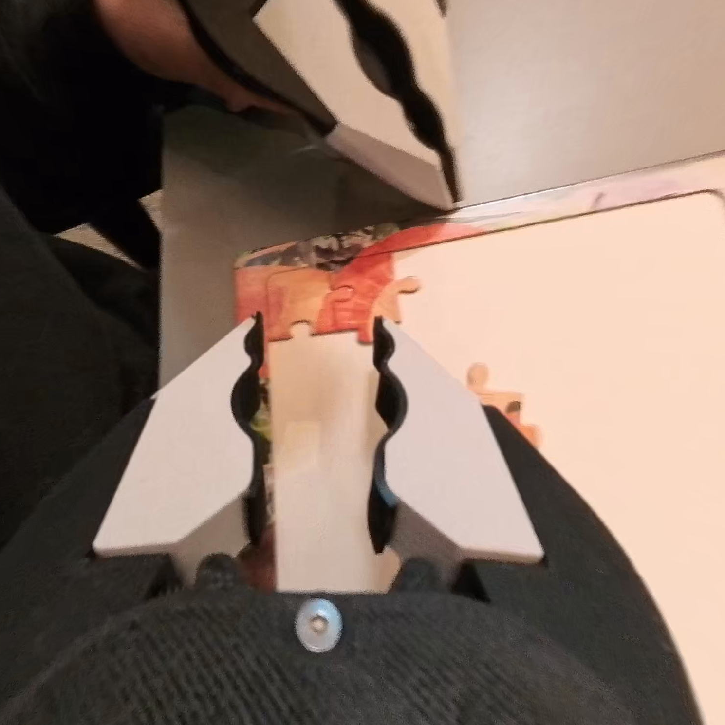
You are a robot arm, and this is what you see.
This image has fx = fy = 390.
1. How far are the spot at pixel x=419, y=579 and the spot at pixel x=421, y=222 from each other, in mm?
158 millimetres
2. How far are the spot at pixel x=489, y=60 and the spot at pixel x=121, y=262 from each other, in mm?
234 millimetres
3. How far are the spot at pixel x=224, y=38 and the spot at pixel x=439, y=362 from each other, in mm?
136 millimetres
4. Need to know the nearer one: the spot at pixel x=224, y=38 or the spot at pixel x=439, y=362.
the spot at pixel x=224, y=38
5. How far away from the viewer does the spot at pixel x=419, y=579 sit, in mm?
60 millimetres
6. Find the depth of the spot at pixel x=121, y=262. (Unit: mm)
233 millimetres
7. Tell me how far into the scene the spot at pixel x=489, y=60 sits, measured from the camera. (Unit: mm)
198 millimetres
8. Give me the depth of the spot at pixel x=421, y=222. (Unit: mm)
184 millimetres
